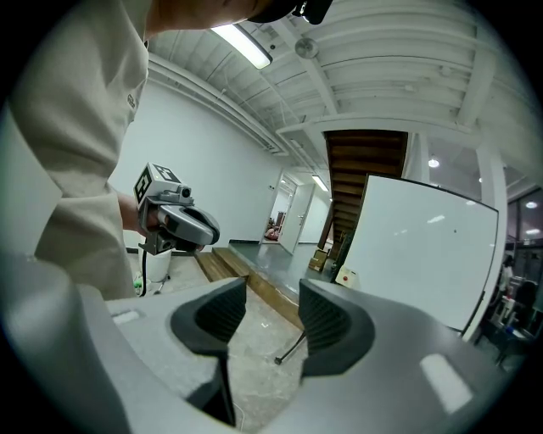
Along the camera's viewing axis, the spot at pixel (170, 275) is 1.33 m out.
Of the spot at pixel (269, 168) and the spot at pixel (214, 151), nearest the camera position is the spot at pixel (214, 151).
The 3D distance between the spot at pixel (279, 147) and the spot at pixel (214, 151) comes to 1.33 m.
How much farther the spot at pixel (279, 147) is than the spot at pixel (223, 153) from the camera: 0.47 m.
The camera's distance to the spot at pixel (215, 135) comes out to 1.86 m.
